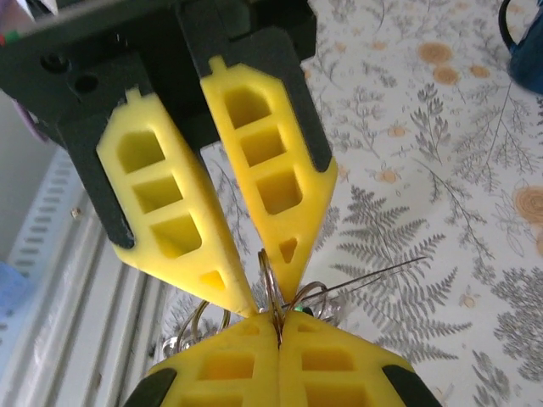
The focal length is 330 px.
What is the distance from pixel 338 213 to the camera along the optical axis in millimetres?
300

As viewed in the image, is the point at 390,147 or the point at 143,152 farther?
the point at 390,147

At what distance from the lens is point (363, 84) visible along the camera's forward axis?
378mm

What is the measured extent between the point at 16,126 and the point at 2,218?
124 millimetres

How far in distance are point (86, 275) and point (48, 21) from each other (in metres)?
0.254

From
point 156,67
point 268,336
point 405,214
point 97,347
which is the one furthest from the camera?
point 405,214

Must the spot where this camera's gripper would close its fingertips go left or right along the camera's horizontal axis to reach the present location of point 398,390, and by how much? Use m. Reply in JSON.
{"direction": "right", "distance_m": 0.020}

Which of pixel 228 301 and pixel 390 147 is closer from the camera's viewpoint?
pixel 228 301

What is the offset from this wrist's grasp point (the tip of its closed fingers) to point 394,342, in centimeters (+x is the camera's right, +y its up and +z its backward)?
(8.8, -6.8, -15.1)

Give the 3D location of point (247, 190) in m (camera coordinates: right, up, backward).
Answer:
(-0.007, 0.003, -0.085)

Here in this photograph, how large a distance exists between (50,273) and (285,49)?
0.992ft

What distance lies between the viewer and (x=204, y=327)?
0.259m

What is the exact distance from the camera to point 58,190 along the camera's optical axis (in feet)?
1.095

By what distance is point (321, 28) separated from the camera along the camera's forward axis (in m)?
0.434

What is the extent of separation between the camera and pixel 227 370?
0.239 ft

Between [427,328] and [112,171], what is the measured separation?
9.77 inches

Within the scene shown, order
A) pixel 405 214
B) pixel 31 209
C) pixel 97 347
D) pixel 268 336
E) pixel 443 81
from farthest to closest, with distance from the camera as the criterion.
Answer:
pixel 443 81 → pixel 31 209 → pixel 405 214 → pixel 97 347 → pixel 268 336

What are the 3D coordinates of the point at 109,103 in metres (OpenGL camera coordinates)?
(-0.043, 0.026, -0.086)

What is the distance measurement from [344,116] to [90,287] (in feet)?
0.970

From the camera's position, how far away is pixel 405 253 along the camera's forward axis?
27.7cm

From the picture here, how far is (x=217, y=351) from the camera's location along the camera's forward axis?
7.1 cm

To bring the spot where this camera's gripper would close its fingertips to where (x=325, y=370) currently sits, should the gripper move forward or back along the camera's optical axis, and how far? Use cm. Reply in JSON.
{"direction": "back", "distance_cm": 2.1}

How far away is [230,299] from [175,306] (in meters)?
0.205

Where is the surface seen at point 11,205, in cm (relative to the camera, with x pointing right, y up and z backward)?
(-26.3, -0.2, -32.8)

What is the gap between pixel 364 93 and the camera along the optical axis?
1.218 feet

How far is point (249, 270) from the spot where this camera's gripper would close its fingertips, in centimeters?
18.8

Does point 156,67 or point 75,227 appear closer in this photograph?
point 156,67
